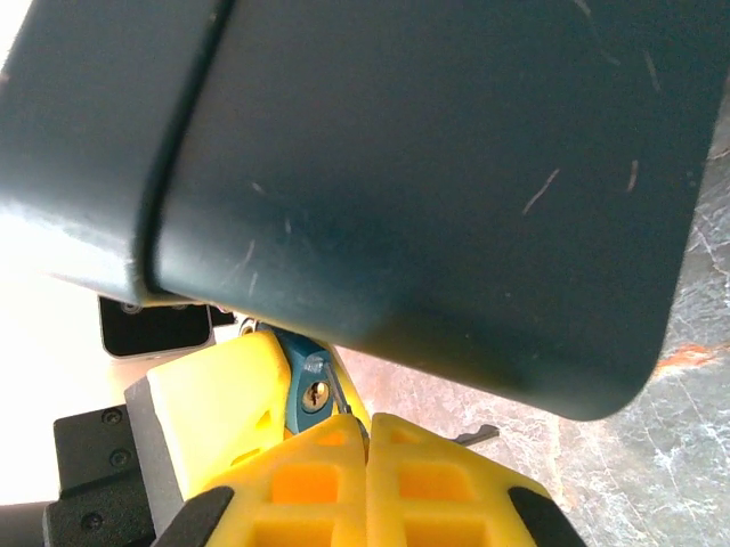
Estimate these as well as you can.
Prompt: How far into the scene is the spot at (358, 288), counting from the camera? Roughly is fine.
Response: around 0.05 m

Prompt: What is the depth value of the spot at (256, 408)? Roughly is fine.
Response: around 0.10 m

Prompt: Please report the distance between the lens and the spot at (217, 218). Roughly is fine.
Response: around 0.05 m

Prompt: The spot at (379, 500) or the spot at (152, 494): which one is farther away from the camera?
Response: the spot at (152, 494)

Prompt: Say which is more distant from the camera: the spot at (325, 399) or the spot at (614, 429).
Response: the spot at (614, 429)

